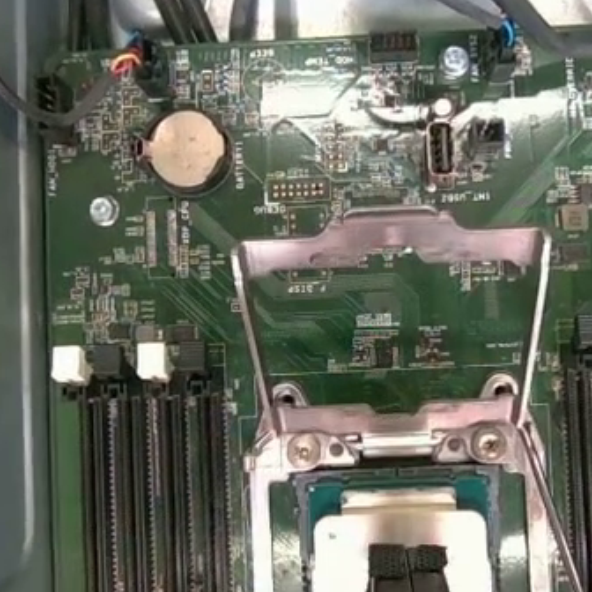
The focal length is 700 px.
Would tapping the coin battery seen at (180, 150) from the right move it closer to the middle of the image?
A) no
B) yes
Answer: A)
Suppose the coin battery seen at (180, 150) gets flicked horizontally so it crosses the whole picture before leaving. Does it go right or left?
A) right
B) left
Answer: A)
